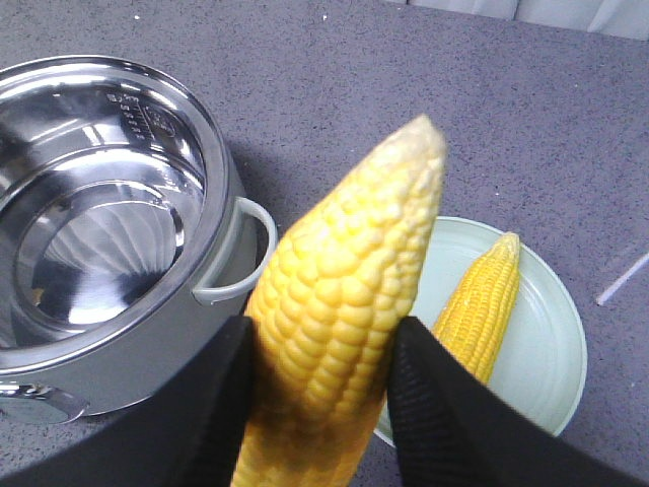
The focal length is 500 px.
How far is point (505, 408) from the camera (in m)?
0.080
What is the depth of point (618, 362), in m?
0.387
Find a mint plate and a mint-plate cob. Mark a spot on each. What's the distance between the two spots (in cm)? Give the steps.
Mint plate: pixel (543, 346), depth: about 38.6 cm
Mint-plate cob: pixel (479, 305), depth: about 36.9 cm
Offset across the image: about 6.3 cm
Depth offset = 38.6 - 36.9 = 1.7 cm
Distance = sqrt(offset across the image^2 + depth offset^2) = sqrt(6.3^2 + 1.7^2) = 6.5 cm
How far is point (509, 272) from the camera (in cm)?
38.5
